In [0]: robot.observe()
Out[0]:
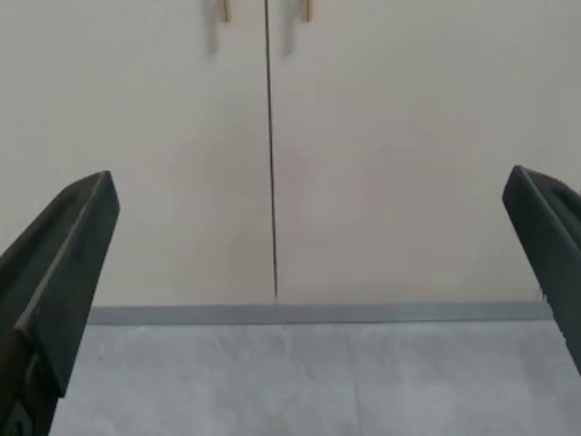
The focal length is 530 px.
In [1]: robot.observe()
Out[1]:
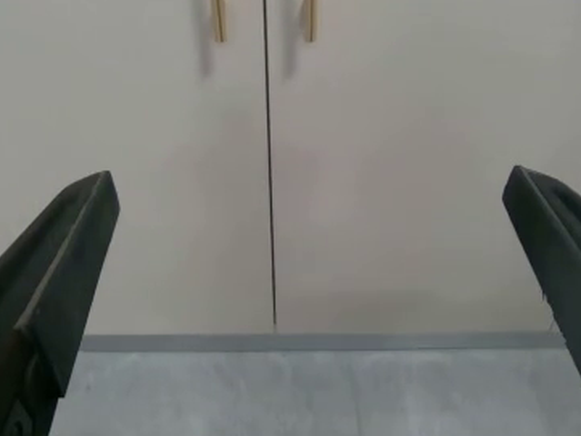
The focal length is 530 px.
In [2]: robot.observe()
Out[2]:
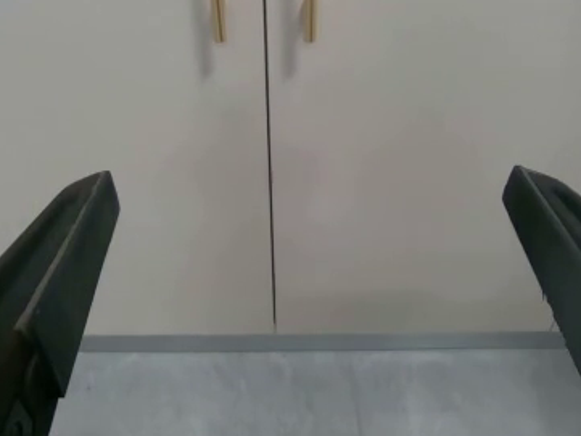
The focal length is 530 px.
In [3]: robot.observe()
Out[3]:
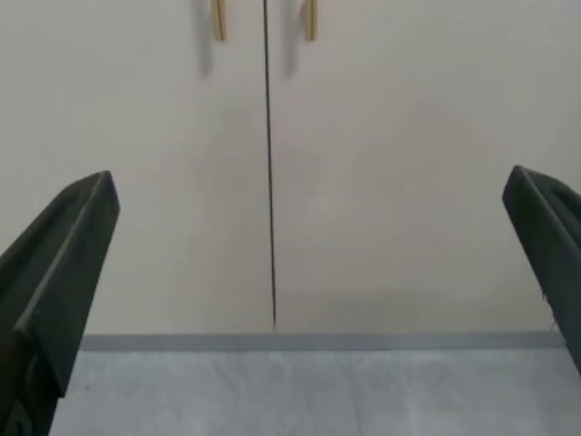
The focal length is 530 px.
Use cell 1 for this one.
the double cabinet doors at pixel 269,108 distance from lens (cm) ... 53
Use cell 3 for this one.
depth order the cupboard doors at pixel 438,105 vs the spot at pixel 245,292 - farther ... spot at pixel 245,292
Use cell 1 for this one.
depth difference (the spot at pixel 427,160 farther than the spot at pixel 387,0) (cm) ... 11
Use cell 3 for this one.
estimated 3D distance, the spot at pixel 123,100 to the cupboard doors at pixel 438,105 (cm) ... 32
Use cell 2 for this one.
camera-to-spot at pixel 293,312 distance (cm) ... 74
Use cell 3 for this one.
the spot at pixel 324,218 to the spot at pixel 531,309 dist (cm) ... 34
